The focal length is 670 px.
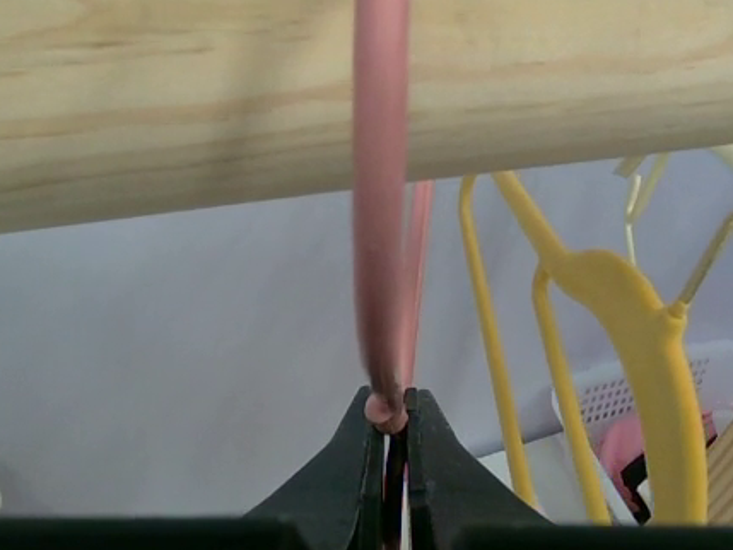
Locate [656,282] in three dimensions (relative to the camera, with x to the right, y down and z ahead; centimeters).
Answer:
(26.5, 0.7, 59.2)

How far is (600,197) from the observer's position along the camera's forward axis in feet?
1.58

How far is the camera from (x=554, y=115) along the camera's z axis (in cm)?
8.9

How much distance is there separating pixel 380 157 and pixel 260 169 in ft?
0.05

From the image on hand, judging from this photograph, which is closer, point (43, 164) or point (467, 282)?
point (43, 164)

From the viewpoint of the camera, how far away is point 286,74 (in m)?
0.08

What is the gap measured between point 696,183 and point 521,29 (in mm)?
492

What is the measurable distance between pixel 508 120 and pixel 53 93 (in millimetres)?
53

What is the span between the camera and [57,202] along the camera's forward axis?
7.5 centimetres

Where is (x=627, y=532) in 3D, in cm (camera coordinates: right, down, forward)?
(1.3, 1.3, 3.2)

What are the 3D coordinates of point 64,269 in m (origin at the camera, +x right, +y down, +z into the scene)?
(-0.158, -0.003, 0.360)

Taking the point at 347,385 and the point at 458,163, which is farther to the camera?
the point at 347,385

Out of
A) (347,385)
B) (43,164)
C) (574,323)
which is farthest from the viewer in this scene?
(574,323)

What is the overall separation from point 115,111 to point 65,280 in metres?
0.32

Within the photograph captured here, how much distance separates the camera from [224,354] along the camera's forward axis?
450 mm

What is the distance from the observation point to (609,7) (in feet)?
0.30

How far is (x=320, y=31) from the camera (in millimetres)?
79

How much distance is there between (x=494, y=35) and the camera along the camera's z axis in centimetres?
8.4

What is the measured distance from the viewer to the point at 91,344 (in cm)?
40.3

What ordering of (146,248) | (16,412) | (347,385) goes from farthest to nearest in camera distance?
1. (347,385)
2. (16,412)
3. (146,248)

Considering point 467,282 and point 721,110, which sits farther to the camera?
point 467,282

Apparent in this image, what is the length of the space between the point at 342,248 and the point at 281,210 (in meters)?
0.05

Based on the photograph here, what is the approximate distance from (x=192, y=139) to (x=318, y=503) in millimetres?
46
